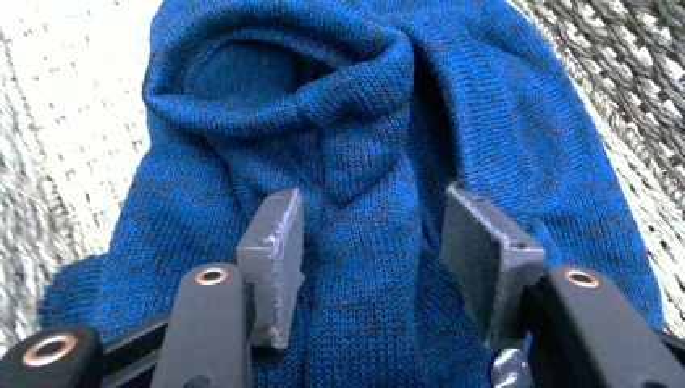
For the log: distance between the spot at pixel 37,20 and the blue knitted garment at 356,146? Round it. -> 18 cm
So how far away from us is the spot at pixel 495,196 in this picture? Round it. -> 11 cm
Find the distance between the blue knitted garment at 356,146 and the camera. Round it. -> 11 cm
Say which is nearer to the lens: the spot at pixel 37,20 or the spot at pixel 302,126. -> the spot at pixel 302,126
How do the spot at pixel 86,185 and the spot at pixel 535,220 compare, which is closer to the camera? -> the spot at pixel 535,220
Measure the straight-line distance from the spot at pixel 354,112 to the spot at pixel 302,126. Round it. -> 2 cm
Can you tell how far the spot at pixel 201,78 is from the camera? Round it. -> 13 cm
